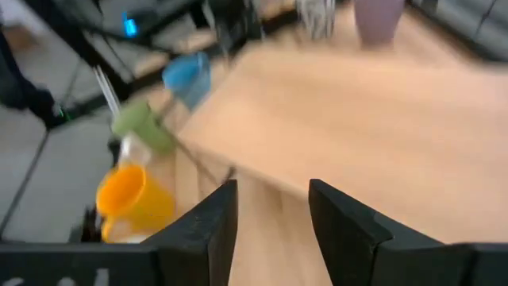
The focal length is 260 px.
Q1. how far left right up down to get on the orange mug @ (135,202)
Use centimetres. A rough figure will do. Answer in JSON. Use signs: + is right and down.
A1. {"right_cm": -18, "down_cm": 16}

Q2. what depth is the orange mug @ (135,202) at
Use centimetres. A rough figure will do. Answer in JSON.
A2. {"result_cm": 38}

